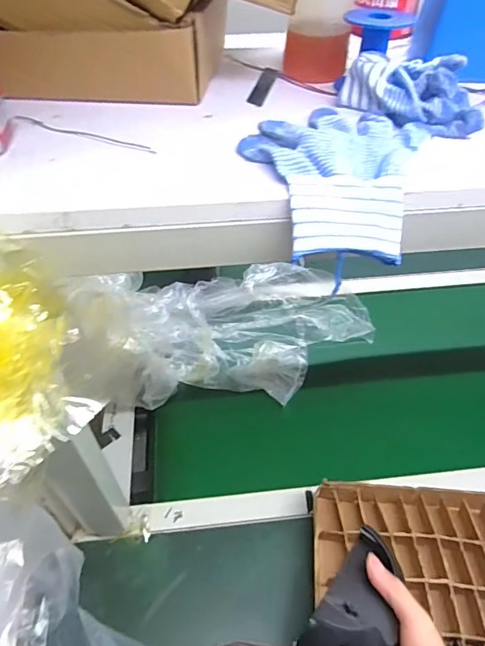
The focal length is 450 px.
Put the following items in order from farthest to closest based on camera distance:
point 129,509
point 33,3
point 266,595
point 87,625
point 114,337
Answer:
point 114,337 → point 129,509 → point 266,595 → point 87,625 → point 33,3

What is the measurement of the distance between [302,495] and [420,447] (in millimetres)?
340

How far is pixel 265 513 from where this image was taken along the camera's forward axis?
2.197ft

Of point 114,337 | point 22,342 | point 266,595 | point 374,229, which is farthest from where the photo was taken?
point 114,337

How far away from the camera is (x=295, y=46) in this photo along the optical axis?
46.1cm

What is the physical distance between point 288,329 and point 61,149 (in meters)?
0.606

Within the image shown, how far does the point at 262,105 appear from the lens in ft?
1.399

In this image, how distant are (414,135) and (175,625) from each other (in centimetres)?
62.6

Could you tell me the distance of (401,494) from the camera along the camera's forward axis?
0.630 metres

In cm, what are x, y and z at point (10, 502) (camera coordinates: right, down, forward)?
(-30.9, 23.9, 60.2)

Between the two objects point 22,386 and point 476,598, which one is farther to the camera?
point 476,598

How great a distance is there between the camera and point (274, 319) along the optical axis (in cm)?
93.8

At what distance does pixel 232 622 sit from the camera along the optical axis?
1.932 feet

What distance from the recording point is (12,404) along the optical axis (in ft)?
0.859

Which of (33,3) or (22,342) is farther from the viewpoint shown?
(33,3)

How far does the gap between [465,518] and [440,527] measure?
0.040 meters

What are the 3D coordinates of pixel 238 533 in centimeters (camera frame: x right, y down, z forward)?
(-0.6, 29.7, 63.7)

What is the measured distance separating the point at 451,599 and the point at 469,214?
0.471 metres

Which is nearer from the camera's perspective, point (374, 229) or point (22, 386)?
point (22, 386)

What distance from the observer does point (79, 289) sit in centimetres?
73.1

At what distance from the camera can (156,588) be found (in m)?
0.607

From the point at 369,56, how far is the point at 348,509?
0.547m

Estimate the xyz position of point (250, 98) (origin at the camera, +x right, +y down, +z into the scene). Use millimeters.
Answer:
(7, -217, 436)
